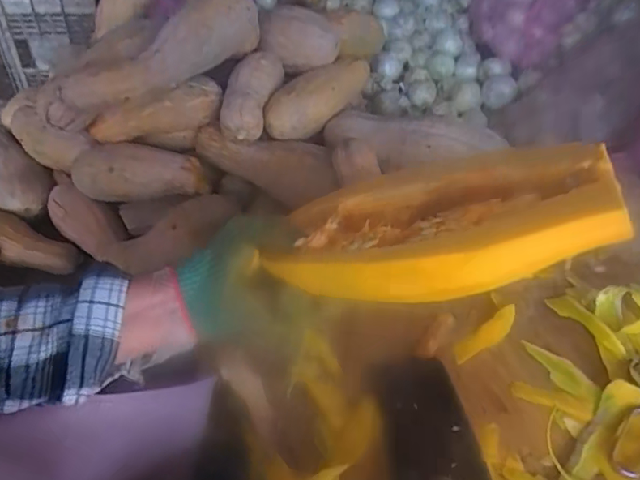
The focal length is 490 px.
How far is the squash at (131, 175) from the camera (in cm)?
105.9
